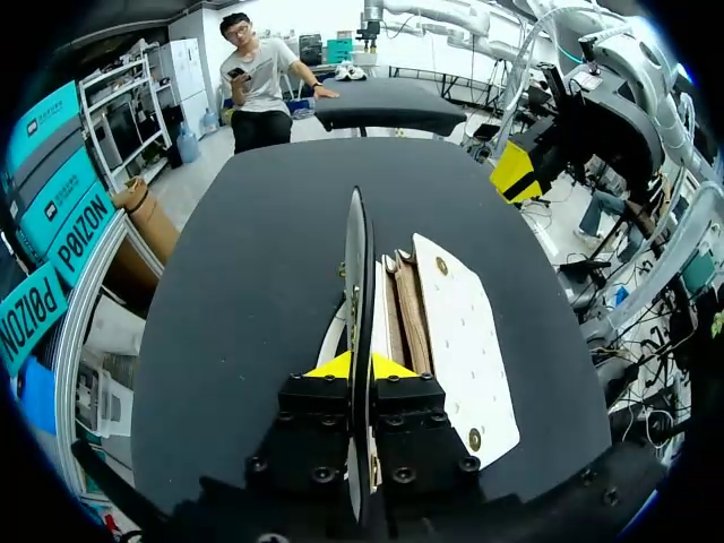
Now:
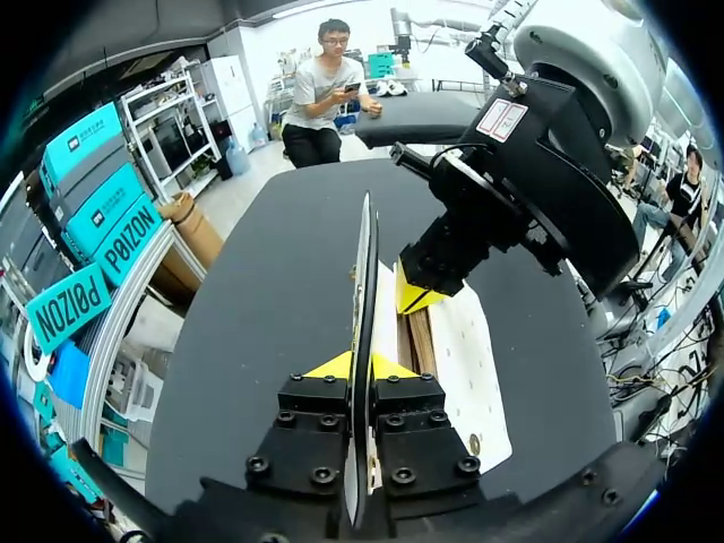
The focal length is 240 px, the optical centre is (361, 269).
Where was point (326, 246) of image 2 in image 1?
[297, 224]
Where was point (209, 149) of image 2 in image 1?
[160, 136]
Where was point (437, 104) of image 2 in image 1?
[397, 89]
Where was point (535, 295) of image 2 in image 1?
[512, 270]
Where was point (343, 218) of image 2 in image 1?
[312, 197]
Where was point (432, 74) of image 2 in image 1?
[390, 61]
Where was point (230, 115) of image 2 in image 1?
[183, 101]
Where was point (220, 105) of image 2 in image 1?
[173, 90]
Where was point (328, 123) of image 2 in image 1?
[285, 106]
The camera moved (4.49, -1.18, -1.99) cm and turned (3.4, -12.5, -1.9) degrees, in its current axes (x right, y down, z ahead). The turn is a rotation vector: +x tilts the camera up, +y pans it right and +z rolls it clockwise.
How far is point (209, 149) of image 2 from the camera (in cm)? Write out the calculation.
Same point in image 1: (160, 136)
Lens distortion: too large to triangulate
Estimated depth ≈ 293.2 cm
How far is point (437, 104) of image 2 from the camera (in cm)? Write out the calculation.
Same point in image 1: (397, 89)
Lens distortion: too large to triangulate
Estimated depth ≈ 118.7 cm
